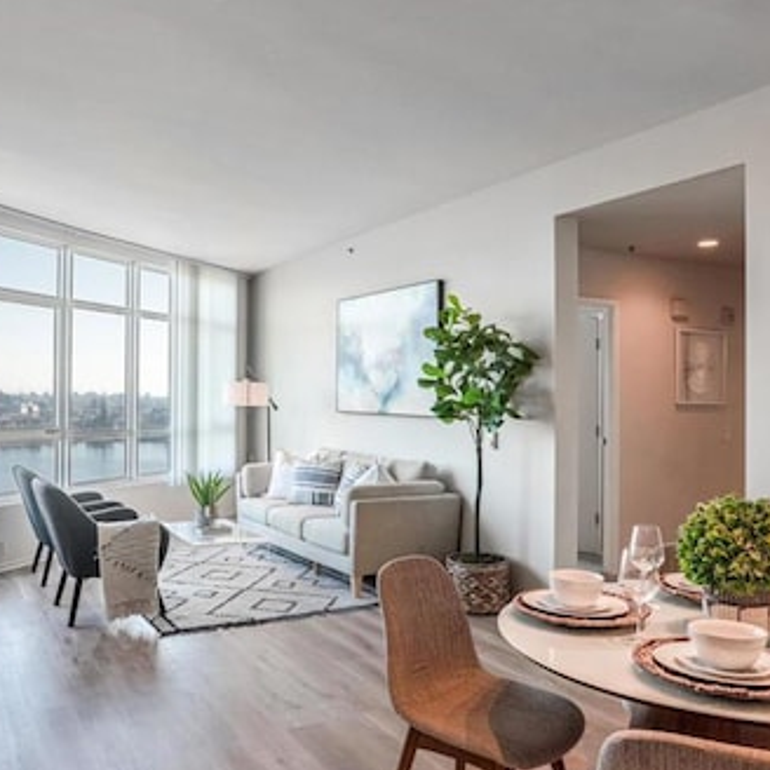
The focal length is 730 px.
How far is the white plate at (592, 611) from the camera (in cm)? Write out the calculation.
Endpoints: (518, 601), (631, 608)
Real span ~ 29.2 cm
Span in the image = sqrt((631 - 518)**2 + (608 - 601)**2) = 113 px
Distance from the camera = focal length * real span / span in the image = 730 * 29.2 / 113 = 188.6 cm
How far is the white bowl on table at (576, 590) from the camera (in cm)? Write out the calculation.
Endpoints: (549, 587), (603, 587)
Real span ~ 13.8 cm
Span in the image = 603 - 549 = 54 px
Distance from the camera = focal length * real span / span in the image = 730 * 13.8 / 54 = 186.6 cm
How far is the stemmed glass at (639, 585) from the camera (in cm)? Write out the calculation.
Endpoints: (657, 525), (638, 633)
Real span ~ 28.0 cm
Span in the image = sqrt((657 - 638)**2 + (633 - 525)**2) = 110 px
Distance from the camera = focal length * real span / span in the image = 730 * 28.0 / 110 = 185.8 cm
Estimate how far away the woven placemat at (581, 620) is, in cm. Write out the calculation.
Endpoints: (510, 603), (635, 613)
Real span ~ 31.2 cm
Span in the image = sqrt((635 - 510)**2 + (613 - 603)**2) = 125 px
Distance from the camera = focal length * real span / span in the image = 730 * 31.2 / 125 = 182.2 cm
